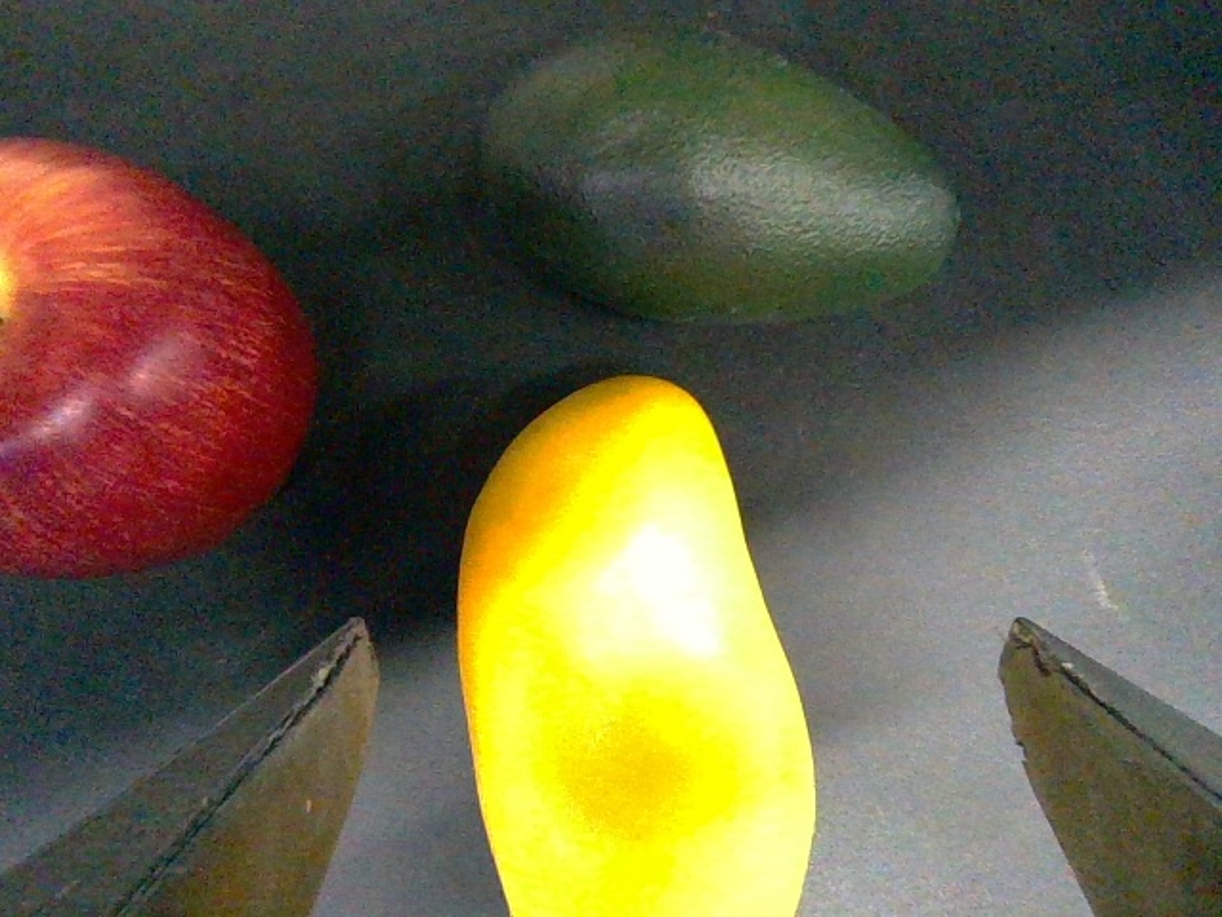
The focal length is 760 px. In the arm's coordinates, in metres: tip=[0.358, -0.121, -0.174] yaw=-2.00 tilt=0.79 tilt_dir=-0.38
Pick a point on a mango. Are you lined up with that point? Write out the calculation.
Mango: at (631, 669)
Spot straight below the gripper: (665, 644)
Offset right in the image ~ -0.006 m
Offset up in the image ~ -0.004 m
Image right, in the arm's axes = (cos(yaw), sin(yaw)) = (cos(-2.00), sin(-2.00)) = (-0.416, -0.909)
Image up, in the arm's axes = (-sin(yaw), cos(yaw)) = (0.909, -0.416)
Move = offset right * image right + offset up * image up = -0.006 * (-0.416, -0.909) + (-0.004) * (0.909, -0.416) = (-0.001, 0.007) m
New position = tip + move = (0.358, -0.121) + (-0.001, 0.007) = (0.357, -0.114) m
Distance to move = sqrt((-0.001)**2 + 0.007**2) = 0.007 m
Lined up (within 0.02 m)? 0.007 < 0.02, so yes
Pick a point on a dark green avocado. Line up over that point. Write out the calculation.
Dark green avocado: at (726, 172)
Spot straight below the gripper: (665, 644)
Offset right in the image ~ 0.010 m
Offset up in the image ~ 0.083 m
Image right, in the arm's axes = (cos(yaw), sin(yaw)) = (cos(-2.00), sin(-2.00)) = (-0.416, -0.909)
Image up, in the arm's axes = (-sin(yaw), cos(yaw)) = (0.909, -0.416)
Move = offset right * image right + offset up * image up = 0.010 * (-0.416, -0.909) + 0.083 * (0.909, -0.416) = (0.071, -0.044) m
New position = tip + move = (0.358, -0.121) + (0.071, -0.044) = (0.429, -0.165) m
Distance to move = sqrt(0.071**2 + (-0.044)**2) = 0.084 m
Already lined up (within 0.02 m)? 0.084 >= 0.02, so no
